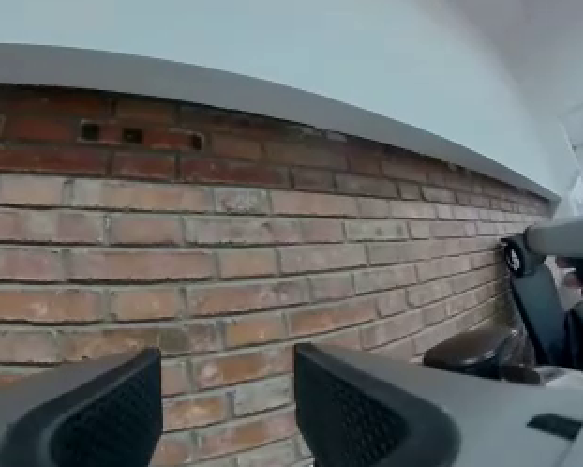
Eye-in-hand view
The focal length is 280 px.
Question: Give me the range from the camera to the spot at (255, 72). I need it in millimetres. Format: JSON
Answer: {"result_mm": 426}

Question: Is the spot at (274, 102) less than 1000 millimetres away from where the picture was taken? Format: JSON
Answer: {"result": true}

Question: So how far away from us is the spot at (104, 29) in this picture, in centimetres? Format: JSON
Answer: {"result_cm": 29.1}

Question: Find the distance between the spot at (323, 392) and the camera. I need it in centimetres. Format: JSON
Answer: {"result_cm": 8.1}

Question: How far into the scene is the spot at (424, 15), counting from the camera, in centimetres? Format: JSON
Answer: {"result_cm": 116.2}

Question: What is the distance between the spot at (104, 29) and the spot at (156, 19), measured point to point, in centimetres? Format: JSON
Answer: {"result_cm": 9.0}

